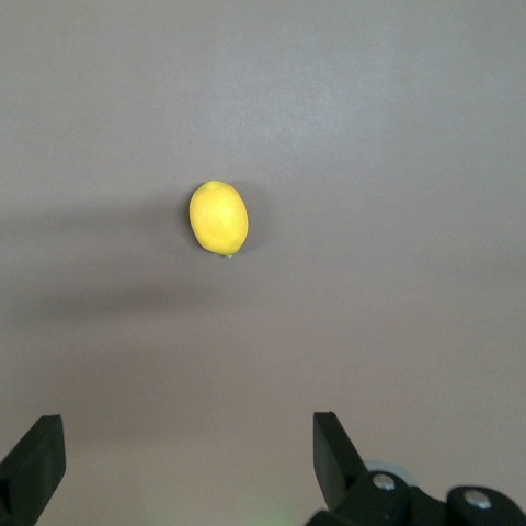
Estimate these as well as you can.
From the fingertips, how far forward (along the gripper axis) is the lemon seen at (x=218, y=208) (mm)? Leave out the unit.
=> 291
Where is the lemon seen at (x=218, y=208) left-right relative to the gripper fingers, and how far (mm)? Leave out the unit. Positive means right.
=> +15
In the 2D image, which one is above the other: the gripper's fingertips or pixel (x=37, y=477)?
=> the gripper's fingertips
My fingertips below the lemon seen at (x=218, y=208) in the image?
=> yes
